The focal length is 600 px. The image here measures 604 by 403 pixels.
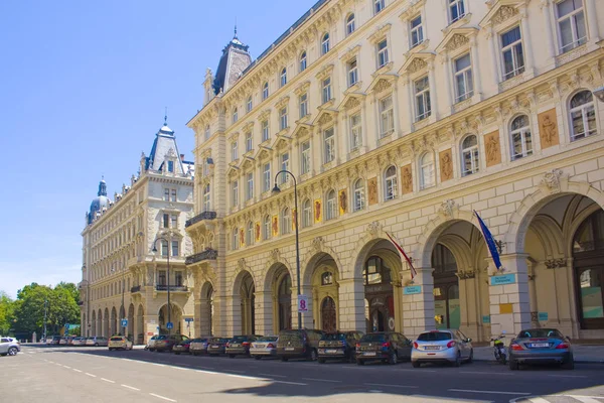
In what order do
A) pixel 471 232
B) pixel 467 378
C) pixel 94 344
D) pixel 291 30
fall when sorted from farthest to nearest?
pixel 94 344 > pixel 291 30 > pixel 471 232 > pixel 467 378

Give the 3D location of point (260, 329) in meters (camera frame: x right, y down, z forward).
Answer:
(-3.09, 9.51, 44.38)

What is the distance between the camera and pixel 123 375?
22672 mm

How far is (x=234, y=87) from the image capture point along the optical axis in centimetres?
5009

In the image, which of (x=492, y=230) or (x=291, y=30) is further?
(x=291, y=30)

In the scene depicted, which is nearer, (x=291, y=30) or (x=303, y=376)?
(x=303, y=376)

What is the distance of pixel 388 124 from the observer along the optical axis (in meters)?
32.4

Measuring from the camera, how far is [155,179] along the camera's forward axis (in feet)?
260

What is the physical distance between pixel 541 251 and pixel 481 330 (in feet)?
20.1

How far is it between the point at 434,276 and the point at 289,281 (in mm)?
13442

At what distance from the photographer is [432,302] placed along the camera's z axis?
96.6ft

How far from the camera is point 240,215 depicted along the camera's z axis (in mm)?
47219

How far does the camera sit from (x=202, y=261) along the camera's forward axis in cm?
5022

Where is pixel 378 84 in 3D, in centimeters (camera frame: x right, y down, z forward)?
(418, -645, 3297)

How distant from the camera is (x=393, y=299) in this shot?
38.7 meters

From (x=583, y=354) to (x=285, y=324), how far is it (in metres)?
27.1

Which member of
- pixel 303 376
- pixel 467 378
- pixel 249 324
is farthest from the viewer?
pixel 249 324

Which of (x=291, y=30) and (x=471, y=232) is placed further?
(x=291, y=30)

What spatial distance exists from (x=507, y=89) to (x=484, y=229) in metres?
5.98

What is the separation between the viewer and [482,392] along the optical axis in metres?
13.1

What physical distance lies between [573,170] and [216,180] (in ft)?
110

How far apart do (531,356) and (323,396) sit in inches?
320

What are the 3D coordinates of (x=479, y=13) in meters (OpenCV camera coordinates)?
(8.03, -8.49, 27.08)
